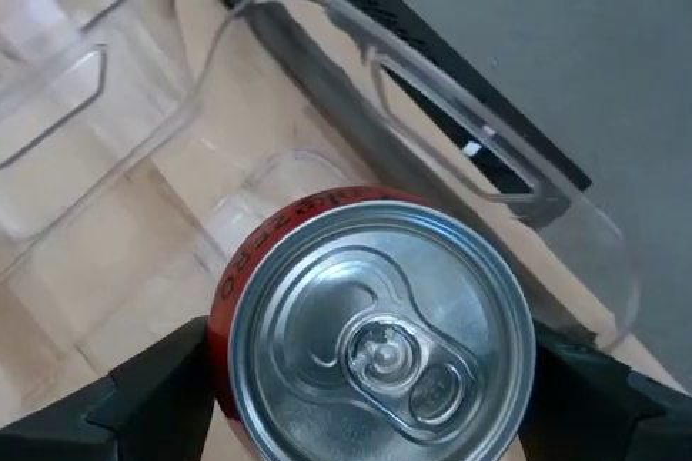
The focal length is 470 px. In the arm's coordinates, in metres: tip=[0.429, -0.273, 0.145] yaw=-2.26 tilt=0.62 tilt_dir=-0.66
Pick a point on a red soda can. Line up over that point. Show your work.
Red soda can: pixel (374, 350)
Going straight down, the gripper lands at: (349, 338)
Gap right in the picture ≈ 0.002 m
Gap up in the picture ≈ -0.004 m
Picture right, in the arm's axes = (cos(yaw), sin(yaw)) = (cos(-2.26), sin(-2.26)) = (-0.636, -0.772)
Picture up, in the arm's axes = (-sin(yaw), cos(yaw)) = (0.772, -0.636)
Move = gap right · picture right + gap up · picture up = 0.002 · (-0.636, -0.772) + (-0.004) · (0.772, -0.636) = (-0.004, 0.001) m
Target = tip + move = (0.429, -0.273) + (-0.004, 0.001) = (0.425, -0.272) m
Distance to move = √((-0.004)² + 0.001²) = 0.004 m
Lined up to begin with (within 0.02 m)? 0.004 < 0.02, so yes
